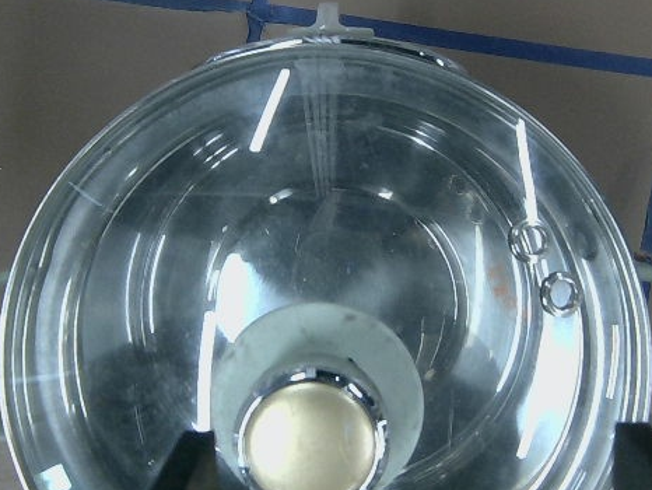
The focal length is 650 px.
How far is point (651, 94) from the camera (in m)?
0.365
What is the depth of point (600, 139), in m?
0.367
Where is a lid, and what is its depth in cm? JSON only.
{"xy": [323, 256], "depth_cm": 29.6}
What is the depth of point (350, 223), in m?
0.291
